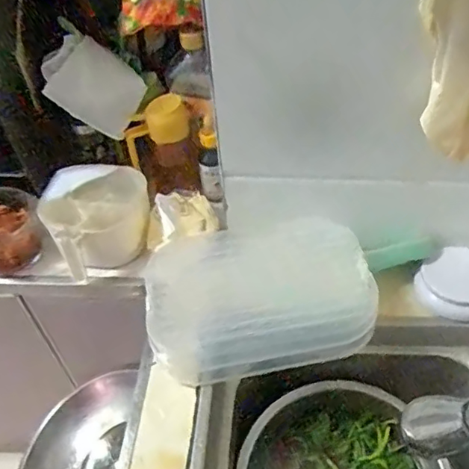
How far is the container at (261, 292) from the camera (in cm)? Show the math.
Opposite edges: (145, 321), (373, 276)
True size ≈ 32.0 cm
Size in pixels = sqrt((373 - 145)^2 + (321 - 276)^2) = 232 px
Focal length ≈ 530 px
Distance = focal length * true size / size in pixels = 530 * 32.0 / 232 = 73.1 cm
